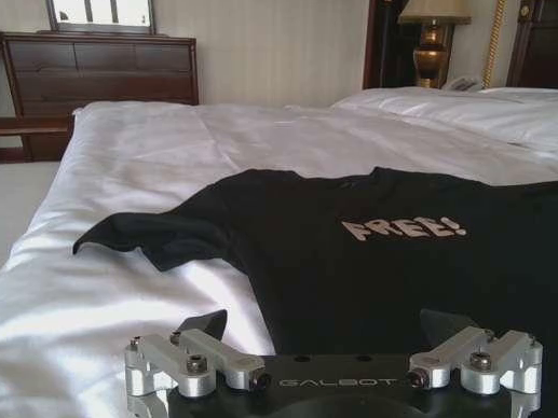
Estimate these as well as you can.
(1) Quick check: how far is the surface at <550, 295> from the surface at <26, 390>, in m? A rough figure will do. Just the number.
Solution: 0.4
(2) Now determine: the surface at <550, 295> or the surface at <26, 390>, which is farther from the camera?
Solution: surface at <550, 295>
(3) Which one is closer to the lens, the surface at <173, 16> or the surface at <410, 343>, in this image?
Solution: surface at <410, 343>
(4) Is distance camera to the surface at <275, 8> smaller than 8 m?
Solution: yes
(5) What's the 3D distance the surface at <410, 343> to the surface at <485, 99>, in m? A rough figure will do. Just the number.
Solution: 1.2
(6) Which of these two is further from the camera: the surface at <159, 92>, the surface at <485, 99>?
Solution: surface at <159, 92>
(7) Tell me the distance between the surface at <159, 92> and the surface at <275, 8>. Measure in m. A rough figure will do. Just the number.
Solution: 1.3
